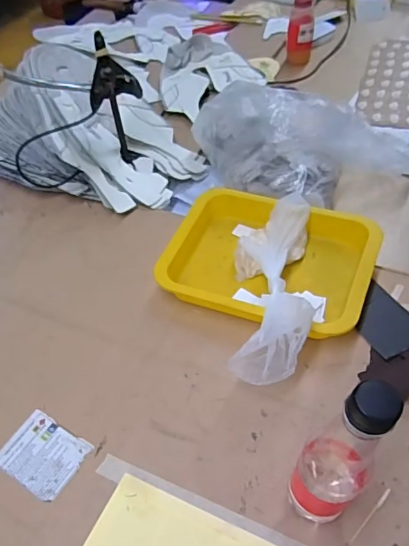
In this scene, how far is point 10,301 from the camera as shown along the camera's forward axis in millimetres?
621

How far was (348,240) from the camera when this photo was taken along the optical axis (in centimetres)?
62.4

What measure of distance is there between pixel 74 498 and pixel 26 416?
0.116 m

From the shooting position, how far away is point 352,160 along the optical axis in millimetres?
719

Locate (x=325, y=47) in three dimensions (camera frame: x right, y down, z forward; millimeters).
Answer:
(253, -459, 1073)

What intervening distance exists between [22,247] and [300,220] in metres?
0.402

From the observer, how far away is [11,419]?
0.496 m

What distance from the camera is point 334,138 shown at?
27.91 inches

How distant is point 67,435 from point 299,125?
1.694 ft

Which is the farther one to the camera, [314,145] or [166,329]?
[314,145]

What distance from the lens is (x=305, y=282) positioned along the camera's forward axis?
0.600m

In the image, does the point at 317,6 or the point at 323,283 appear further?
the point at 317,6

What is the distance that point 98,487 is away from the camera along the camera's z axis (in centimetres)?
43.8

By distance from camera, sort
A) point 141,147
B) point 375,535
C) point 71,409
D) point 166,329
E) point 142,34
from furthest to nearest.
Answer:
point 142,34
point 141,147
point 166,329
point 71,409
point 375,535

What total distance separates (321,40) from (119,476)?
0.999 meters

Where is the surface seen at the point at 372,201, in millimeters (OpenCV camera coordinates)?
(262, -104, 750)

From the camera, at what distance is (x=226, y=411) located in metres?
0.489

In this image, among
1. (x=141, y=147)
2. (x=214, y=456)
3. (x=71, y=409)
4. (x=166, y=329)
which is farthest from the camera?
(x=141, y=147)

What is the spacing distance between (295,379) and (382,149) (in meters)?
0.406

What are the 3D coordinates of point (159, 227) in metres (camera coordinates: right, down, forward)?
(-0.067, -0.060, 0.694)

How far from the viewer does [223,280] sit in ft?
2.029

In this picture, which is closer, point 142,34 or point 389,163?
point 389,163

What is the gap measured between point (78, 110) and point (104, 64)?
0.132 meters
